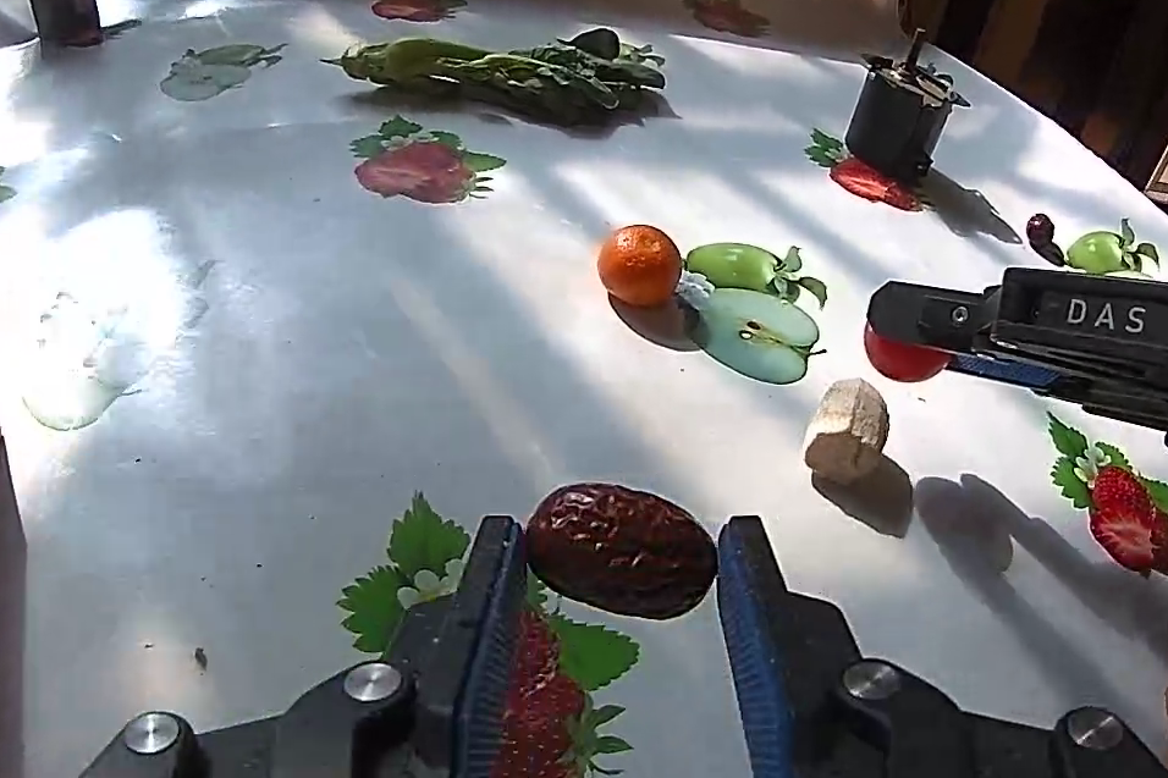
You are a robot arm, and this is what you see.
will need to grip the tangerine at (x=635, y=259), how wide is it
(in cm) Roughly 3.3cm.
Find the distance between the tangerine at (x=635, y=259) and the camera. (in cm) Roughly 29.2cm.
